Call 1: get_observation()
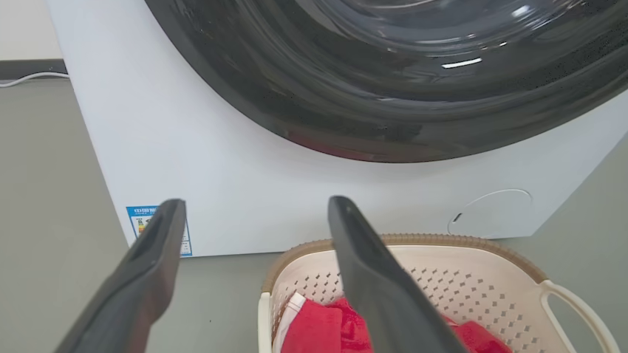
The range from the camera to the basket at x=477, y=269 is 0.42 metres.
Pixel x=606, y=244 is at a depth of 0.66 metres.
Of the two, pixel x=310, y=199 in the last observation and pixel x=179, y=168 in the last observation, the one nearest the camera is pixel x=179, y=168 in the last observation.
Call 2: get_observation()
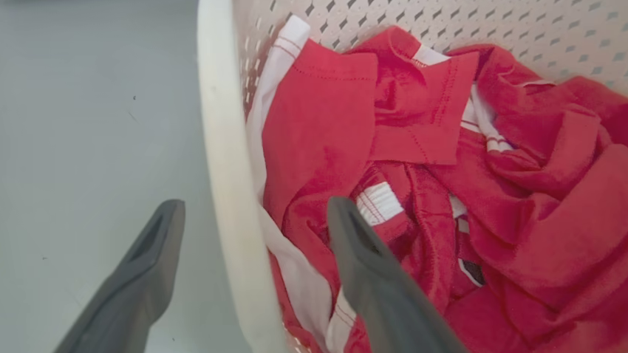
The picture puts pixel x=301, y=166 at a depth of 0.20 metres.
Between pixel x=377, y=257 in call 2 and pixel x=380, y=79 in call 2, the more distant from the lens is pixel x=380, y=79 in call 2.
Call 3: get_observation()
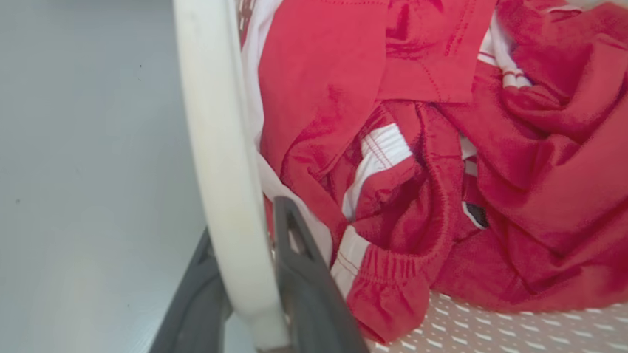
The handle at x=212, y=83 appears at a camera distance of 0.06 metres.
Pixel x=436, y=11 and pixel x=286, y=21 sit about 0.08 metres from each other.
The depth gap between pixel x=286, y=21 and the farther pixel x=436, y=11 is 0.03 metres.
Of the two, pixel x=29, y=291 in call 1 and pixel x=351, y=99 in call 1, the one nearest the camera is pixel x=351, y=99 in call 1.
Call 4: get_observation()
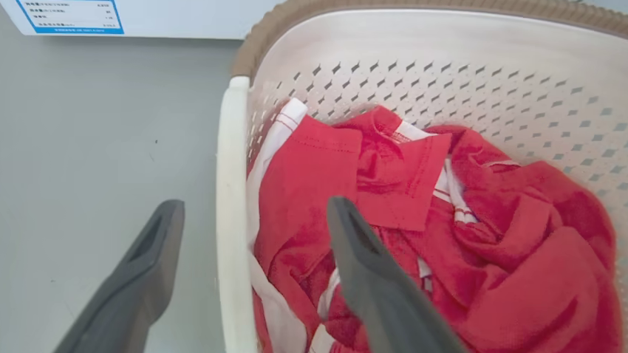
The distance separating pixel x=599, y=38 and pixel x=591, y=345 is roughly 0.18 metres.
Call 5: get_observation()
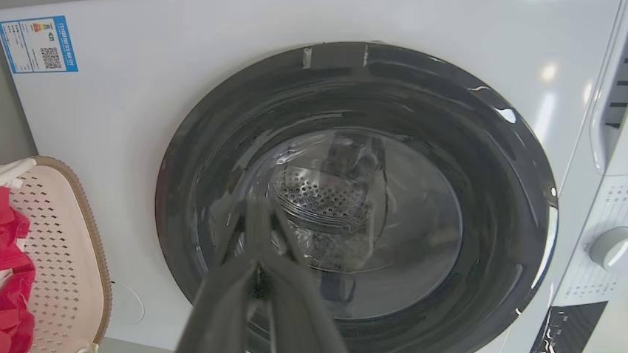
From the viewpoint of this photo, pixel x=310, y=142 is 0.46 metres away.
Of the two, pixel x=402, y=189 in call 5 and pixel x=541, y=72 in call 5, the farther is pixel x=402, y=189 in call 5.
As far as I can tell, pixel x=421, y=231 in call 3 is 0.19 metres from the camera.
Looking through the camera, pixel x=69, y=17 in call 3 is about 0.18 metres away.
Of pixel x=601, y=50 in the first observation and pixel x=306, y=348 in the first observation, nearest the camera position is pixel x=601, y=50 in the first observation.
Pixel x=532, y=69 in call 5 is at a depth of 0.40 metres.
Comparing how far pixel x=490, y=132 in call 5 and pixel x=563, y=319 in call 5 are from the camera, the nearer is pixel x=490, y=132 in call 5.
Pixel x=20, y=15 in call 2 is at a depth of 0.21 metres.
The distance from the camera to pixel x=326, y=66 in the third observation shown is 0.18 metres.
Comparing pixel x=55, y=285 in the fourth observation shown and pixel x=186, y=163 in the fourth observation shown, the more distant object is pixel x=186, y=163 in the fourth observation shown.
